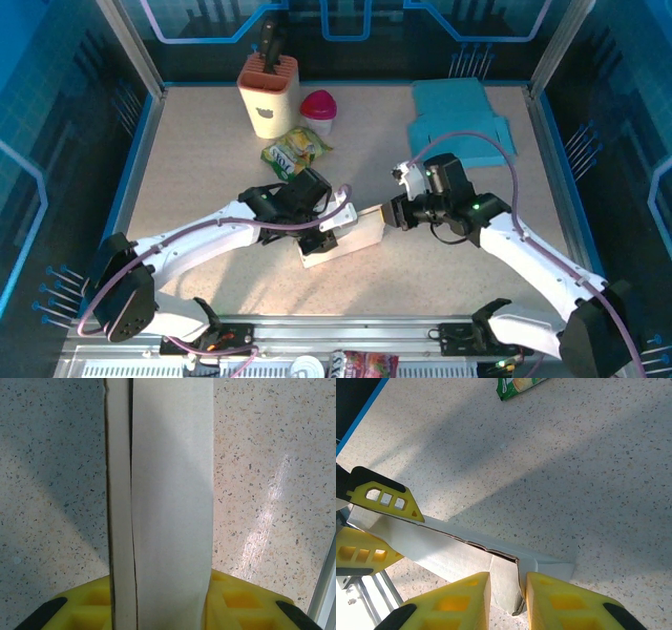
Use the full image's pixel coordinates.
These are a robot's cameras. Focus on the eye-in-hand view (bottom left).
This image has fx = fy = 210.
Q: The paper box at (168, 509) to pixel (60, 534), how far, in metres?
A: 0.173 metres.
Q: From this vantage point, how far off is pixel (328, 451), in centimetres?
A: 19.8 centimetres.
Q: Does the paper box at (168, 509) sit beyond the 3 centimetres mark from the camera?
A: Yes.
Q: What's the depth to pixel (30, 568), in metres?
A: 0.199 metres.
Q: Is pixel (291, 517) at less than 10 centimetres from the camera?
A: No.
